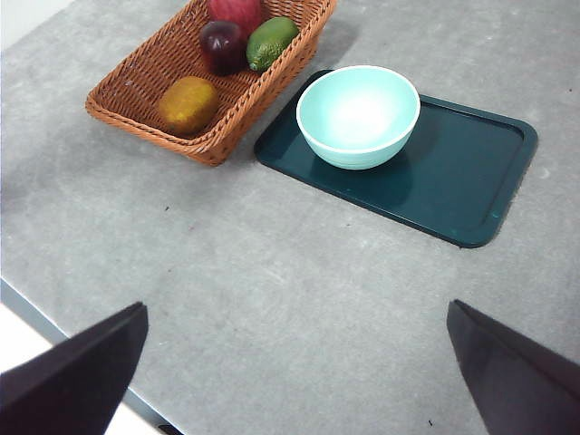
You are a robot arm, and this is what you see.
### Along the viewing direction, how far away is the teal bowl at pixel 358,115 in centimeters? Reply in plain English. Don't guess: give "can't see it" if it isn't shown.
It's roughly 45.2 centimeters from the lens.

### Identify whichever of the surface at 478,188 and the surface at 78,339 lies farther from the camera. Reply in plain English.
The surface at 478,188, it's more distant.

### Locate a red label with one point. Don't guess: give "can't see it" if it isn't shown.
can't see it

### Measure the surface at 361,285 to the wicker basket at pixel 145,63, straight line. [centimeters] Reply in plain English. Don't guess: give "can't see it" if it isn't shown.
Roughly 38.0 centimeters.

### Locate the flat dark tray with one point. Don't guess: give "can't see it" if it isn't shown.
472,172

